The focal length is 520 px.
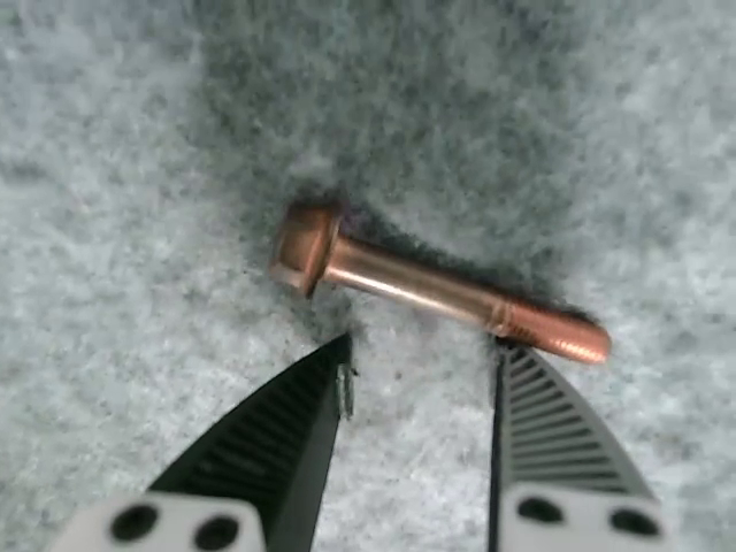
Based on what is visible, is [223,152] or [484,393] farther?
[484,393]

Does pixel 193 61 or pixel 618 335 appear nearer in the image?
pixel 193 61

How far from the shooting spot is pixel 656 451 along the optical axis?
0.128 meters

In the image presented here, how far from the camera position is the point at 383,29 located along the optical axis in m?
0.092

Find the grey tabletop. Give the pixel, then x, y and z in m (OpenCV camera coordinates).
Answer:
[138, 138], at (-0.043, -0.026, 0.099)

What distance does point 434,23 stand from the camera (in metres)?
0.091

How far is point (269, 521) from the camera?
0.259 feet

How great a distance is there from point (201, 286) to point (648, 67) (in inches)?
3.81

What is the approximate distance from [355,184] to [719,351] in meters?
0.091

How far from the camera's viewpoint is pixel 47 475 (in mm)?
131

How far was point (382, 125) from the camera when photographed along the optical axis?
9.8cm

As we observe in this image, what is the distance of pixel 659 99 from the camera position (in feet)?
0.318

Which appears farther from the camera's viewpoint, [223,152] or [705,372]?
[705,372]

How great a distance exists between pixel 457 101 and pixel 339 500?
101mm

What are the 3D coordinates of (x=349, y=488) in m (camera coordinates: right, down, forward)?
(-0.005, 0.054, 0.133)

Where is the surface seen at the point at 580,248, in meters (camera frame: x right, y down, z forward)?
(0.044, -0.006, 0.108)

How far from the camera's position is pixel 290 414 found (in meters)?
0.104
